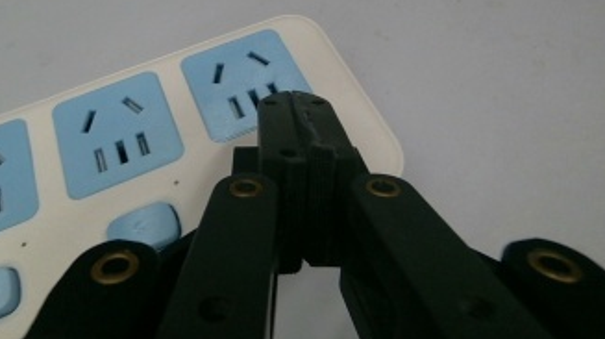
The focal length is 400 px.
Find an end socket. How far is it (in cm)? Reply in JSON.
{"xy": [241, 84], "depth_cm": 12.8}
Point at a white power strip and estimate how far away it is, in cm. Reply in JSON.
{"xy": [352, 112], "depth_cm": 12.4}
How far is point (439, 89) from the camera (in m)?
0.151
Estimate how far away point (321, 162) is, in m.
0.080
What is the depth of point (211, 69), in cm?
13.2
